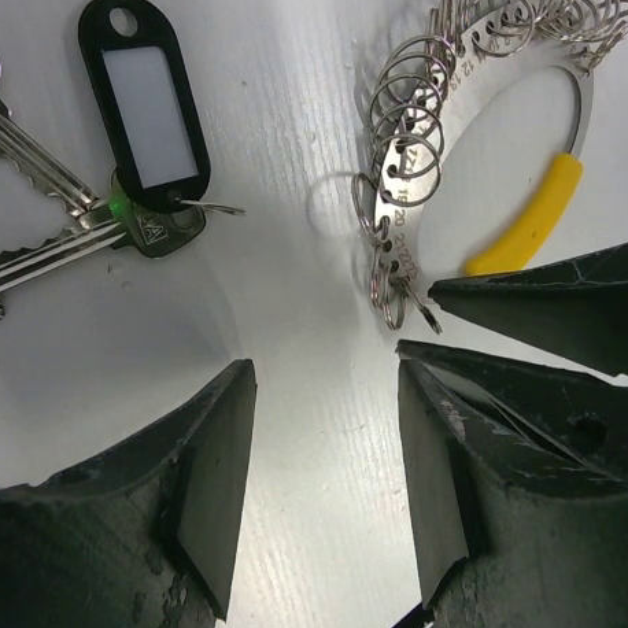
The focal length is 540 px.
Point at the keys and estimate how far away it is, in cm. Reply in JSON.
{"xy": [39, 163], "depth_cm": 11.2}
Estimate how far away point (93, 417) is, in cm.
13.4
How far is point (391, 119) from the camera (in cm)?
16.8
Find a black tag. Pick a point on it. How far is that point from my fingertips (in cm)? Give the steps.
Where the fingertips would meet: pixel (323, 371), depth ≈ 14.9 cm
Black tag: pixel (147, 111), depth ≈ 12.1 cm
Ahead = object depth - fingertip depth = 12.1 - 14.9 = -2.8 cm
Right of the fingertips ≈ -4.0 cm
Down from the fingertips ≈ -6.3 cm
Distance = √(ahead² + right² + down²) = √((-2.8)² + (-4.0)² + (-6.3)²) = 8.0 cm
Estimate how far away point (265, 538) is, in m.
0.177
